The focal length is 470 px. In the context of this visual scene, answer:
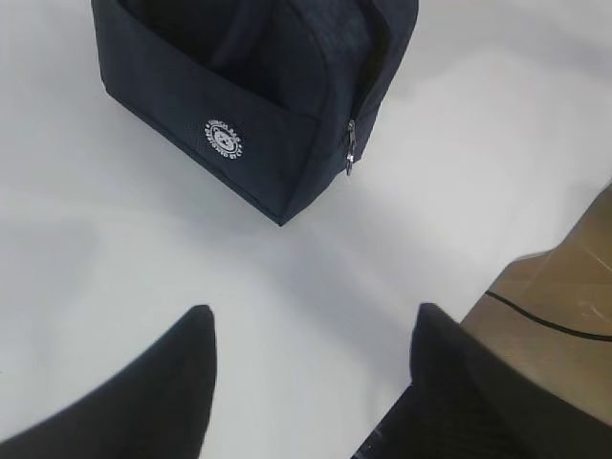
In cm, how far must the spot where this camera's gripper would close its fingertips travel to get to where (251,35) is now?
21.1

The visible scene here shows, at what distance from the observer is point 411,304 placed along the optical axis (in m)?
0.40

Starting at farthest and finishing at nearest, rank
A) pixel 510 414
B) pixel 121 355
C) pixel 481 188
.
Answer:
pixel 481 188
pixel 121 355
pixel 510 414

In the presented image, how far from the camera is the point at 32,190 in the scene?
0.39m

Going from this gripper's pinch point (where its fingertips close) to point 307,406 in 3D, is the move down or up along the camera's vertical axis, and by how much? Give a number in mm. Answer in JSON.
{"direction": "down", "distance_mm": 112}

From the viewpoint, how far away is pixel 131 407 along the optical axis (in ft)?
0.24

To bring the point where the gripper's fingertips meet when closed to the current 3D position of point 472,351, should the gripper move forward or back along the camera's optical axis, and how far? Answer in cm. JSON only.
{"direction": "back", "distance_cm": 2.7}

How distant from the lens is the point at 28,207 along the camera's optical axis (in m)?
0.39

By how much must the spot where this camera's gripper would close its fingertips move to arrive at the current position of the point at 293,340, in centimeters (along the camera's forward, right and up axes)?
(25.1, -1.2, -6.8)

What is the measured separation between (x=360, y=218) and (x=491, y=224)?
0.407 feet

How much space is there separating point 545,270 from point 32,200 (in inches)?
17.61

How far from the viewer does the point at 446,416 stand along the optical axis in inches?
3.78

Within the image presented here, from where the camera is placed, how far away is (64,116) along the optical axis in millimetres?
426

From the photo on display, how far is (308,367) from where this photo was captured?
1.196ft

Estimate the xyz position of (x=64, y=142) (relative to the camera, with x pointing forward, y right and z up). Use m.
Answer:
(0.415, -0.211, 0.062)

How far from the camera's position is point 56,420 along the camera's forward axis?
71 millimetres

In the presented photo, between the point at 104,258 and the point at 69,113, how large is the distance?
14.6 cm

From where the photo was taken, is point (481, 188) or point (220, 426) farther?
point (481, 188)

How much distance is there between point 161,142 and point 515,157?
1.135 ft

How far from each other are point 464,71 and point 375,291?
0.27 m

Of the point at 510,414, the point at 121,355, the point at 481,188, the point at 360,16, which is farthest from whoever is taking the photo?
the point at 481,188

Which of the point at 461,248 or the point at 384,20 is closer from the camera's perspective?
the point at 384,20

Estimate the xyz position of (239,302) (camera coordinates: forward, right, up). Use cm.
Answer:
(37.7, -5.3, -7.1)

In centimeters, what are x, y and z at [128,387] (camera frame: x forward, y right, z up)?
(8.0, -3.0, -2.9)

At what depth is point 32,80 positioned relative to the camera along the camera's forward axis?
0.44 m

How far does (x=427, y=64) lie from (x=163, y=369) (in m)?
0.49
